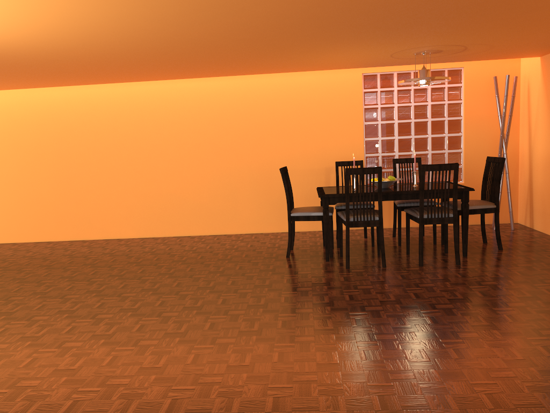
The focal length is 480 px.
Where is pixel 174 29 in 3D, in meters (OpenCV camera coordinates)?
(-0.59, -1.04, 2.79)

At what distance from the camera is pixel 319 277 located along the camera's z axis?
3592 mm

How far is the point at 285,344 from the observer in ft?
8.00

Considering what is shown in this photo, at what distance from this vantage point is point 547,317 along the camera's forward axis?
262 centimetres

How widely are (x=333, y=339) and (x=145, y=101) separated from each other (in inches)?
152

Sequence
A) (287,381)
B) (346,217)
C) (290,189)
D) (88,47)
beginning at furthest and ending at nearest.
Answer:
(290,189) > (346,217) > (88,47) > (287,381)

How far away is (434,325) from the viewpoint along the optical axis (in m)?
2.59

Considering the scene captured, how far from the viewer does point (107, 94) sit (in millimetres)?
5366

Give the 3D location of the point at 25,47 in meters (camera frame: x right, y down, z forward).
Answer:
(-1.61, -1.02, 3.07)

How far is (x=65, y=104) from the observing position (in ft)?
17.7

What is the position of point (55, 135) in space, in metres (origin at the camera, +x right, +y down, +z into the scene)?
(-2.52, -0.81, 5.47)

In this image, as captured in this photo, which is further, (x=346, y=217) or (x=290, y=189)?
(x=290, y=189)

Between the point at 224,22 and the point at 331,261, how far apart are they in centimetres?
218

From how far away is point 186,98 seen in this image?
532 centimetres

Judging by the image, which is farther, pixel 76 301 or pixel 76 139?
pixel 76 139

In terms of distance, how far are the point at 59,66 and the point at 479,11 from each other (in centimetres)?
308

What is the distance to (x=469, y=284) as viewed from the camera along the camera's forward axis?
3.26 metres

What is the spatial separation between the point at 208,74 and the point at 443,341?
335 centimetres

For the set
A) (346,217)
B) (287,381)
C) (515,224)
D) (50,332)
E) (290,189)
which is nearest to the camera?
(287,381)

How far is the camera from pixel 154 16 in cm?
250

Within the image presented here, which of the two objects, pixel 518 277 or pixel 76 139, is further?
pixel 76 139

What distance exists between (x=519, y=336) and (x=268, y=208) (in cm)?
336

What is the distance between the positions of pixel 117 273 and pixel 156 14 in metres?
2.30
